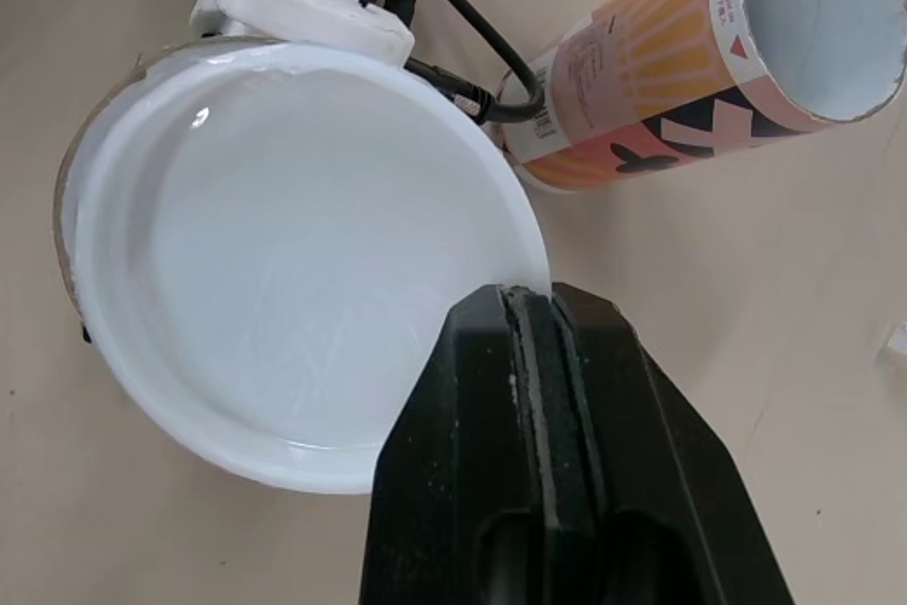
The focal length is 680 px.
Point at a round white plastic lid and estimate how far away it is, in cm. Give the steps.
Location: (290, 210)
Opposite edges: (147, 412), (433, 93)
Size in the image = √((433 - 147)² + (412 - 93)²) = 428 px
Real size ≈ 6.3 cm
Depth = focal length · real size / size in the image = 680 · 6.3 / 428 = 10.0 cm
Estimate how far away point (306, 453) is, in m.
0.109
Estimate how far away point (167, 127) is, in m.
0.094
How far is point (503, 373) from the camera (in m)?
0.068
